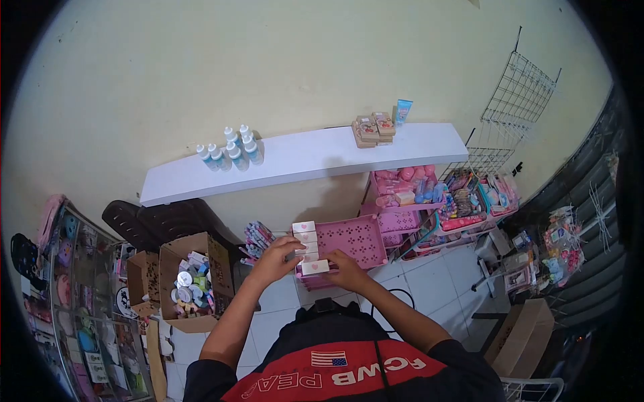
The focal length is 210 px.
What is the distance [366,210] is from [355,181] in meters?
0.210

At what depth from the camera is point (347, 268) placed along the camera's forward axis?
48.4 cm

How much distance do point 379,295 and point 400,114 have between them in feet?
1.609

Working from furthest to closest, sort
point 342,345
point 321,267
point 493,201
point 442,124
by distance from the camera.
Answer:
point 493,201 → point 442,124 → point 321,267 → point 342,345

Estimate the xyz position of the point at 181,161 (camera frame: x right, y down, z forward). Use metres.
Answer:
(-0.463, -0.120, 0.589)

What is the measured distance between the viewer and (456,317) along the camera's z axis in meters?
1.131

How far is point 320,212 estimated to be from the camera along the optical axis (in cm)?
110.4

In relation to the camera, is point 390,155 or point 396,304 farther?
point 390,155

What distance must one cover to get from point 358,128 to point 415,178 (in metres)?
0.339

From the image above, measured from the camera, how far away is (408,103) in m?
0.506

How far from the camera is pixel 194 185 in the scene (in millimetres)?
553

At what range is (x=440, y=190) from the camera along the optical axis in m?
0.687

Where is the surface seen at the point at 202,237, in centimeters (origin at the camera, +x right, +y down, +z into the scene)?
(-62.6, 22.6, 98.9)

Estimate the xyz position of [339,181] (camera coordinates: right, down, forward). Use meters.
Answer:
(0.094, -0.064, 0.892)

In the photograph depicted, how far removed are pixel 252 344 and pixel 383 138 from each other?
1433mm

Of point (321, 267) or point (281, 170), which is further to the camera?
point (281, 170)

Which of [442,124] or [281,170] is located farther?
[442,124]

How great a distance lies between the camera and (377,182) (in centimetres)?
77.2

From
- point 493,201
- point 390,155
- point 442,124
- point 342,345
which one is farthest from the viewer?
point 493,201

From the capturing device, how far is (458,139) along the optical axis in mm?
600

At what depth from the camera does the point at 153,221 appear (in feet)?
2.854

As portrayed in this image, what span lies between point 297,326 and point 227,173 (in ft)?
1.571

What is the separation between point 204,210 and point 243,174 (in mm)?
522
